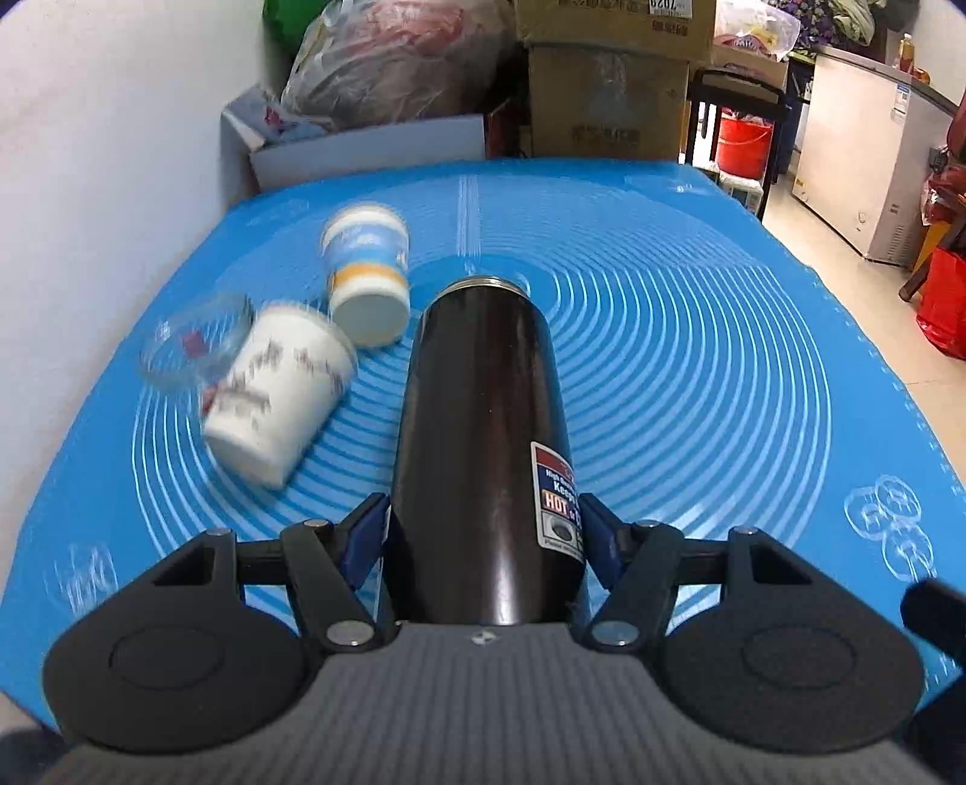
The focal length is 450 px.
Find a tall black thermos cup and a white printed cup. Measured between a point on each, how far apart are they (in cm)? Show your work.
Tall black thermos cup: pixel (483, 435), depth ≈ 13.2 cm
White printed cup: pixel (278, 393), depth ≈ 20.5 cm
Gap in the image plane ≈ 10.1 cm
Depth gap = 20.5 − 13.2 = 7.3 cm
Total distance = √(gap in the image plane² + depth gap²) = √(10.1² + 7.3²) = 12.5 cm
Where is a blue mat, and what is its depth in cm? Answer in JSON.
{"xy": [695, 363], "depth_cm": 27.3}
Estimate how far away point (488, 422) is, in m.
0.135
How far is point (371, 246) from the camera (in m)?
0.289
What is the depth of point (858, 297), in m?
1.130
